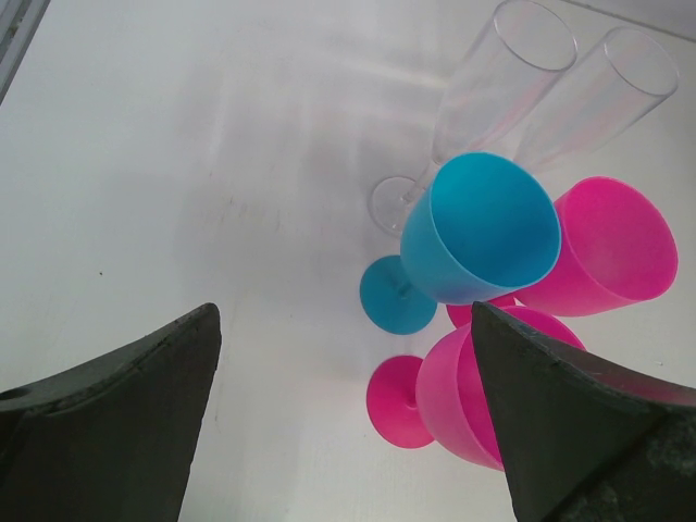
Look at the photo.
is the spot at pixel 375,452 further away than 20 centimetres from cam Yep.
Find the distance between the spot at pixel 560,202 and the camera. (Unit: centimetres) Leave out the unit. 26.2
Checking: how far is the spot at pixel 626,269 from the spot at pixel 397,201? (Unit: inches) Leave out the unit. 8.2
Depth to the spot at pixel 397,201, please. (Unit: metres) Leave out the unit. 0.422
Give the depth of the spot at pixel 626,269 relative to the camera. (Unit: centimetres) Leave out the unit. 28.1
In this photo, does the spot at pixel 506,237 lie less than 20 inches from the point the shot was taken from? Yep.
